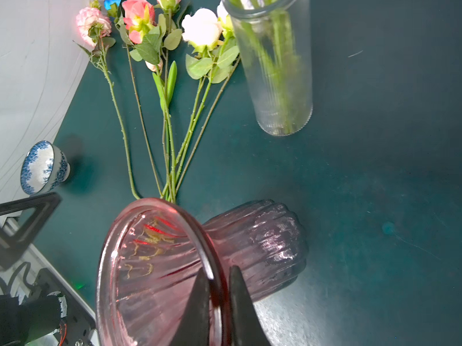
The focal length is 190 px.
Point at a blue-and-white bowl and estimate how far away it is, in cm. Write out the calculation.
Position in the image: (45, 169)
Edges: (20, 182), (63, 153)
Span in the image = √((63 − 20)² + (182 − 153)²) = 52 px
True span ≈ 13.1 cm
Distance from the camera = focal length × true span / span in the image = 190 × 13.1 / 52 = 47.9 cm
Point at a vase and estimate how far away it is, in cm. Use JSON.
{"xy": [270, 23], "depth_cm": 17.0}
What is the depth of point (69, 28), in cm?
52.1
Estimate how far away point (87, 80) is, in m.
0.569
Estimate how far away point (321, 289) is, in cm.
25.5
